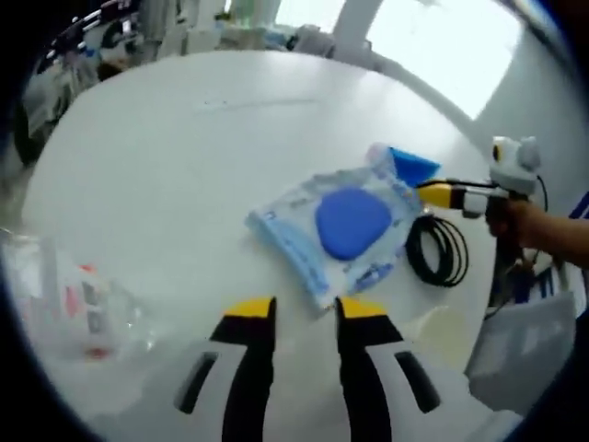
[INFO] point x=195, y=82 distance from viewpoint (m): 0.328
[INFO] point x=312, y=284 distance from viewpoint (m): 0.153
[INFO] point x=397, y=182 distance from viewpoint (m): 0.257
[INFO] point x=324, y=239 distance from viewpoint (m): 0.186
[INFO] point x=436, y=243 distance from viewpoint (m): 0.249
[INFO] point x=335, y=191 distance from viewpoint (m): 0.224
